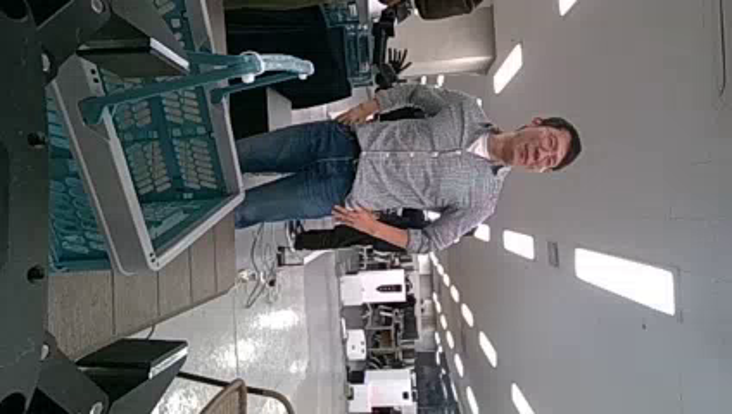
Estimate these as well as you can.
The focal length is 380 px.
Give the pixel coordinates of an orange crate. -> I don't see the orange crate anywhere in the frame.
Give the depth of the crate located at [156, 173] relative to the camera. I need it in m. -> About 0.47 m.
